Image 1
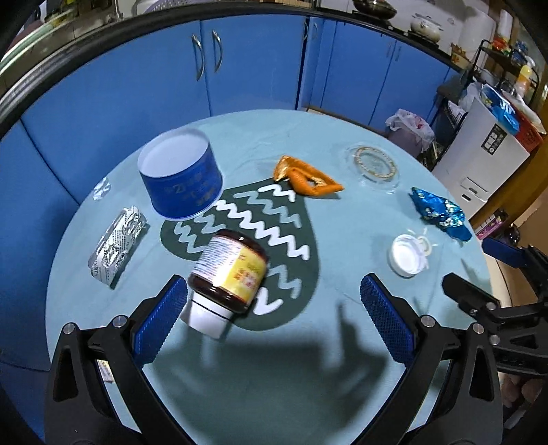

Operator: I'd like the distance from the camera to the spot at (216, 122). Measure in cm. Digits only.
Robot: 27.9
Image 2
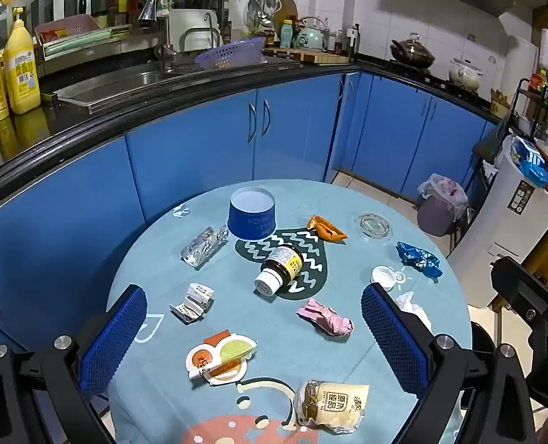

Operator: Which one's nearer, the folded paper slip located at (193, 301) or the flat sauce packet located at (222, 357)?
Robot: flat sauce packet
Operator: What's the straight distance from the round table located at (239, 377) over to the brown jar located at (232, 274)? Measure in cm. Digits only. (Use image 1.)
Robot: 8.0
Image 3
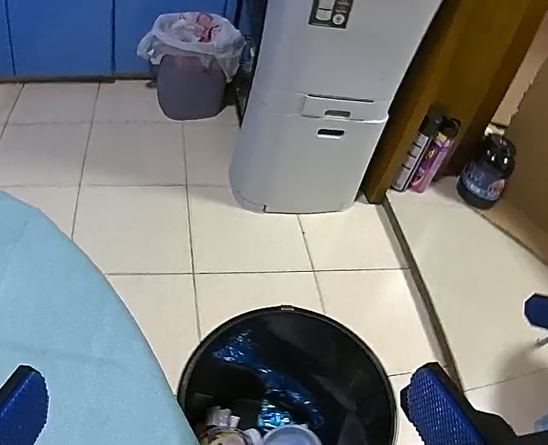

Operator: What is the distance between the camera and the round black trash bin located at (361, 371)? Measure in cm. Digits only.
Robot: 47.0
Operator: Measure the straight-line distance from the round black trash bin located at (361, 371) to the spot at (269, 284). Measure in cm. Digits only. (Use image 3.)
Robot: 58.6
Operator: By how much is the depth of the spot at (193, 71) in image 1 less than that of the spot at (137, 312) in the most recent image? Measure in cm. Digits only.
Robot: 57.4
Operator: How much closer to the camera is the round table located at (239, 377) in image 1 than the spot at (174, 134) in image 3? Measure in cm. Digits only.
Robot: 123.2
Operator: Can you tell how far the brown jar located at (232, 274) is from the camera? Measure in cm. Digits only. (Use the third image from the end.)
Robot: 11.9
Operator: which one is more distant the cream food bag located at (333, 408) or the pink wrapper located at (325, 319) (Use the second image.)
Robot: pink wrapper
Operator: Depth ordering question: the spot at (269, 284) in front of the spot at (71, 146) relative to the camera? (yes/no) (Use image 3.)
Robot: Yes.
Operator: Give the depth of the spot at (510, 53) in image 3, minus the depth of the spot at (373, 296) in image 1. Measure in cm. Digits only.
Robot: 99.6
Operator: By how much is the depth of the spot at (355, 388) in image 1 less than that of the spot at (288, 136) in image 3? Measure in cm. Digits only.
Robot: 91.6
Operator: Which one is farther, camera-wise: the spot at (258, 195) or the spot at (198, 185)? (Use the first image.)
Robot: spot at (258, 195)
